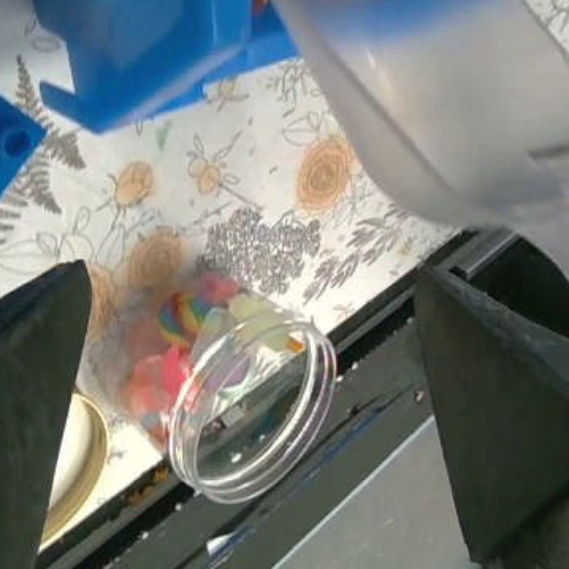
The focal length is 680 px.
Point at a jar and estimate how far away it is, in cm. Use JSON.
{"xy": [221, 382], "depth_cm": 27.3}
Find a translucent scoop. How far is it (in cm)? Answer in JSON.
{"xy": [455, 86], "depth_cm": 15.7}
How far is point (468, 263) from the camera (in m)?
0.516
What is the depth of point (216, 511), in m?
0.393
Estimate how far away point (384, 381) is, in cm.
47.8
